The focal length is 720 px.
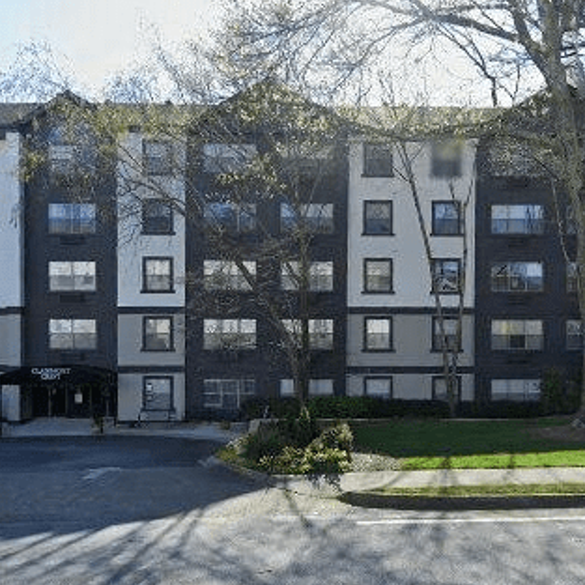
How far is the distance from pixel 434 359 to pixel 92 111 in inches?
720

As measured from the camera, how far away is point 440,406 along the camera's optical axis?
103 feet

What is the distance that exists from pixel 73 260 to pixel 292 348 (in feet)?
41.6

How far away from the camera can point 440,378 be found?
33.2 meters

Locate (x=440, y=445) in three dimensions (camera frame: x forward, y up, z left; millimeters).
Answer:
(16273, -3547, -3424)

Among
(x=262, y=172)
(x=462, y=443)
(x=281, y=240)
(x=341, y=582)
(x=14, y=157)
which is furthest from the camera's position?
(x=14, y=157)

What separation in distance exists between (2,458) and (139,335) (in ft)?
44.9

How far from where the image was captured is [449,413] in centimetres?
3025

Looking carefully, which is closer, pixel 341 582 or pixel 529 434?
pixel 341 582

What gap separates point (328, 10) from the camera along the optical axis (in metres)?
15.3

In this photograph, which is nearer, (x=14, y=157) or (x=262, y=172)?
(x=262, y=172)

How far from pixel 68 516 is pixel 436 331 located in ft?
81.9

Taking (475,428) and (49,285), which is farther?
(49,285)

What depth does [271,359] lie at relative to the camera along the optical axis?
33.4 metres

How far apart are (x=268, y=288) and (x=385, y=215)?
680cm

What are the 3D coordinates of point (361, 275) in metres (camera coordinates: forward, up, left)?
(33.56, 0.74, -3.26)

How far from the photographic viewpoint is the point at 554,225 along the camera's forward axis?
3314 centimetres

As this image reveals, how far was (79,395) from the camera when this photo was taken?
34994mm

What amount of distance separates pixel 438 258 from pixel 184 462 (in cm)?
1922

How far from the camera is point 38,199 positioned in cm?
3513

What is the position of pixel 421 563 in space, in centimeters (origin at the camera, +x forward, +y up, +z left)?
(757, -295, -141)

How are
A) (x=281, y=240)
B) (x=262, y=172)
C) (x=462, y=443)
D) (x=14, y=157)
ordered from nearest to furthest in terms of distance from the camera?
(x=462, y=443)
(x=262, y=172)
(x=281, y=240)
(x=14, y=157)

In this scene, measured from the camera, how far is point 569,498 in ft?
34.0
